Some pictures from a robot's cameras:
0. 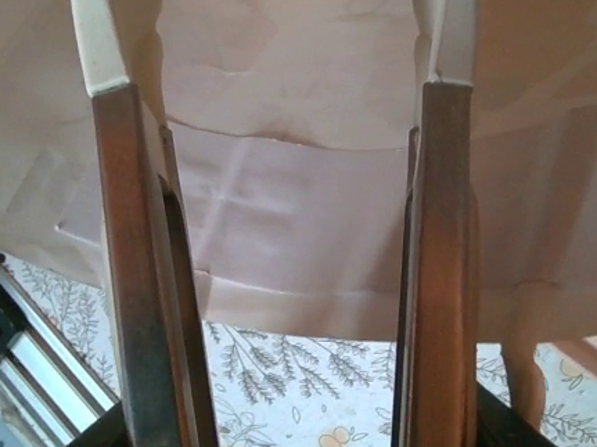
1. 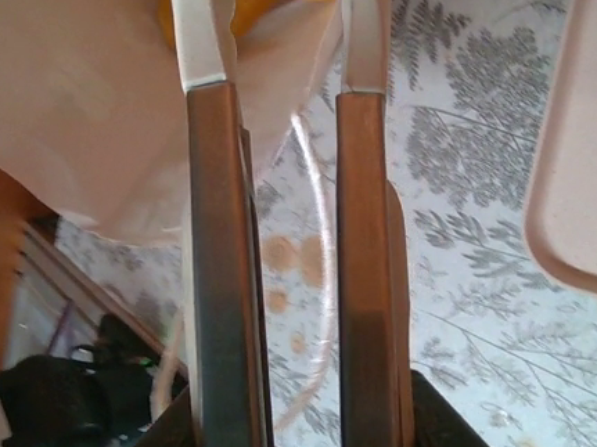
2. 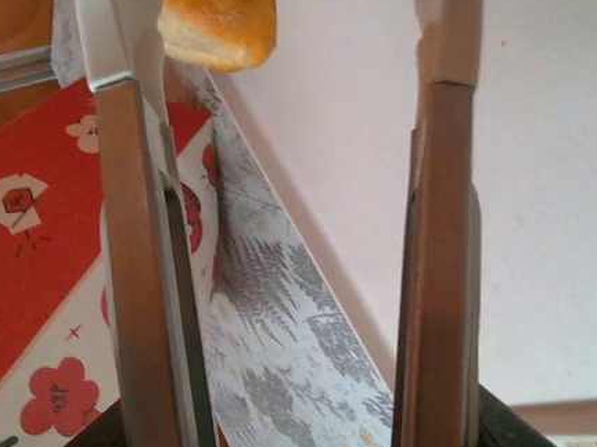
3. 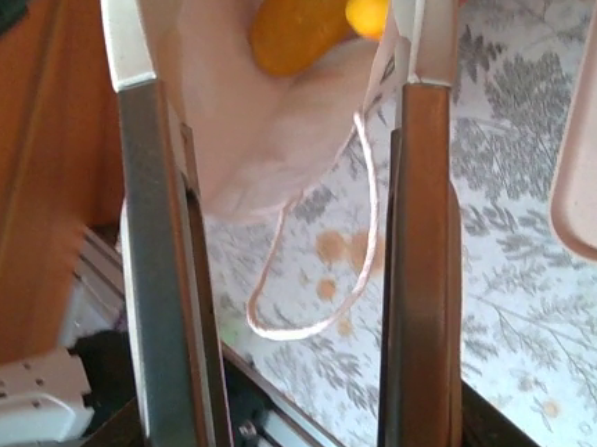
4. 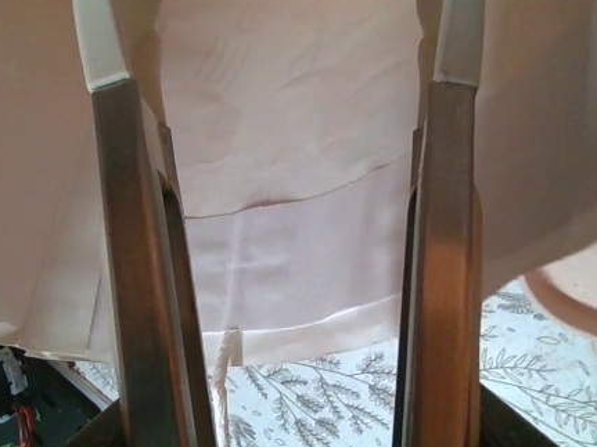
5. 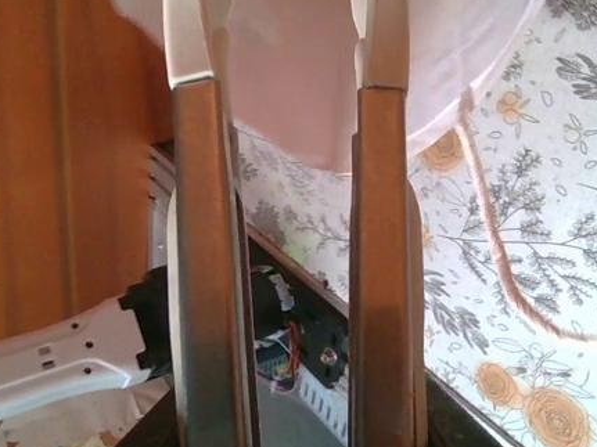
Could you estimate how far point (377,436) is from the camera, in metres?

0.075 m.

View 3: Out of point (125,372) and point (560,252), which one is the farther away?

Point (125,372).

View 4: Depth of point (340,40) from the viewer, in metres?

0.240 m.

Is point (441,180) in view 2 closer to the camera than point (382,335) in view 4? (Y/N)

Y.

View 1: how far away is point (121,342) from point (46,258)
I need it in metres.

0.196 m.

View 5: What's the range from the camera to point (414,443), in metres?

0.075 m.

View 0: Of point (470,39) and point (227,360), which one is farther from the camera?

Point (227,360).

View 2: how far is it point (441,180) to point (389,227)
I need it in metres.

0.182 m.

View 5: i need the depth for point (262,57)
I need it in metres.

0.243 m.

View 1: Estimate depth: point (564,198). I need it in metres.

0.289 m.

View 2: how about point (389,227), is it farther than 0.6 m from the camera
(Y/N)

N.

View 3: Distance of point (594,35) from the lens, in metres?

0.345 m.

